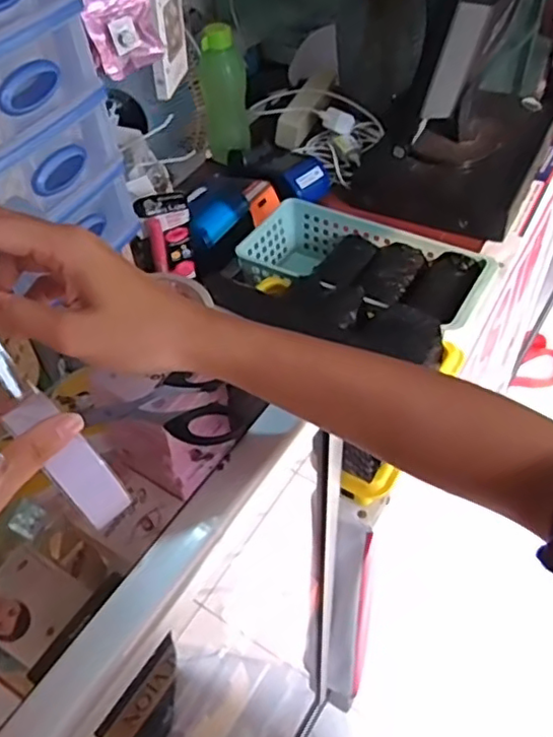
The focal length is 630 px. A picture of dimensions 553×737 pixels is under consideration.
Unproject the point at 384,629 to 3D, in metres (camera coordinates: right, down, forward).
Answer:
(0.211, 0.513, 1.219)

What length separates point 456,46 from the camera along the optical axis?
0.712 meters

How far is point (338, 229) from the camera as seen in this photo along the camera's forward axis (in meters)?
0.830

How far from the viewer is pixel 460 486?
0.353 metres

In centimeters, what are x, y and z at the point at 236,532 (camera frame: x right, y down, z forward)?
(-8.8, 36.6, 140.5)

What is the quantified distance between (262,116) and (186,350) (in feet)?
2.709

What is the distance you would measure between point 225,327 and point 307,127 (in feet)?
2.682

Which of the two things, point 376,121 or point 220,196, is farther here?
point 376,121

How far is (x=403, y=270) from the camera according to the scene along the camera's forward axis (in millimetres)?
761

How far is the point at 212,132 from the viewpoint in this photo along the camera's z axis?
99.0 centimetres

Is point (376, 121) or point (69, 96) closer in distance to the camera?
point (69, 96)

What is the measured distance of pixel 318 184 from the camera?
0.947 metres

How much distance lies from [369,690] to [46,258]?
1.186 m

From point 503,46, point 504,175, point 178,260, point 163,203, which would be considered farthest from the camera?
point 503,46

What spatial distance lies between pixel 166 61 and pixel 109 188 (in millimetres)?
139

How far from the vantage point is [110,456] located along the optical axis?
59.1 cm

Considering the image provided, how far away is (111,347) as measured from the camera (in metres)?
0.308

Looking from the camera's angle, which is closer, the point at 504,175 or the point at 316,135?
the point at 504,175

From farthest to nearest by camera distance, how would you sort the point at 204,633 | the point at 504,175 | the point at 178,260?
the point at 204,633
the point at 504,175
the point at 178,260

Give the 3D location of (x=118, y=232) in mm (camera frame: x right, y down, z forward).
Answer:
(-131, -112, 529)

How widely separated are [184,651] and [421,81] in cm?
114.0

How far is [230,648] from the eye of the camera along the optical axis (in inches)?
52.63

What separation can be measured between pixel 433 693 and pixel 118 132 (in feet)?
3.619
